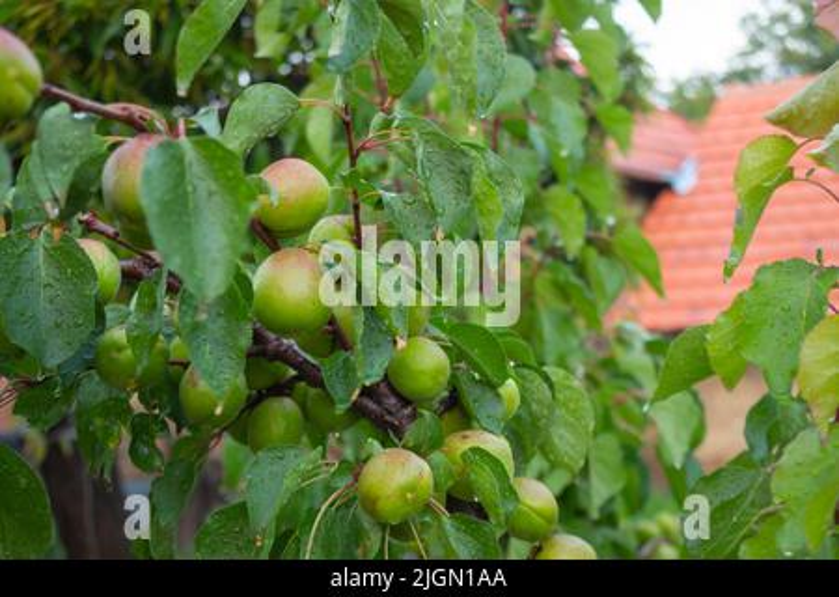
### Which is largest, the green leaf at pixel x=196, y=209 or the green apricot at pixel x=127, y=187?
the green leaf

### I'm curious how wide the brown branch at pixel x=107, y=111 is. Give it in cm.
around 0.7cm

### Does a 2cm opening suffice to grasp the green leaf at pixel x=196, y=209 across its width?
no

